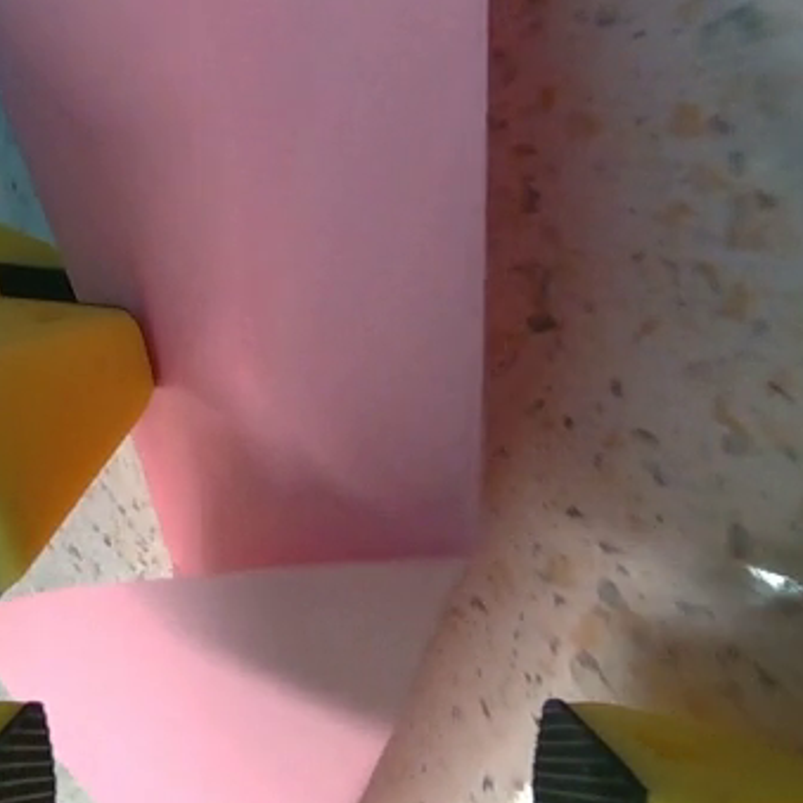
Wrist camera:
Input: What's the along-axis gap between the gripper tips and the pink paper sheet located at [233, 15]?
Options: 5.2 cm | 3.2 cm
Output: 5.2 cm
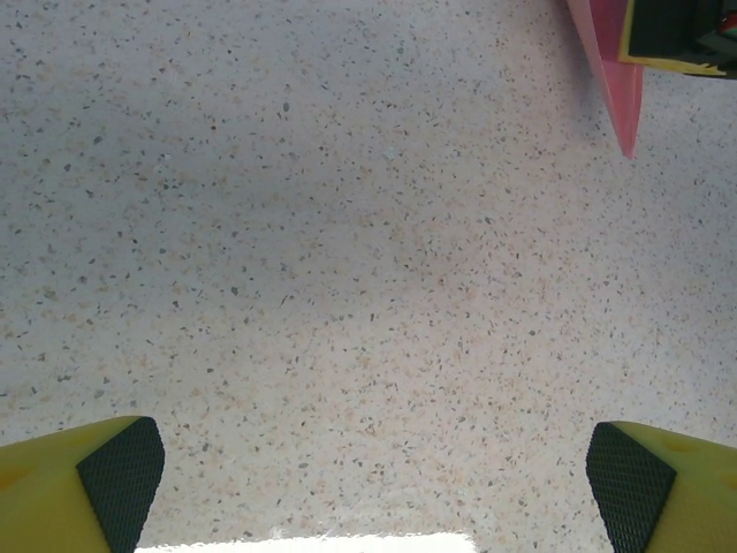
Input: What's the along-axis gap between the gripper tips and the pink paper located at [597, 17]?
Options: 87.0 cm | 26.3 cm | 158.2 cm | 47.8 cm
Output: 26.3 cm
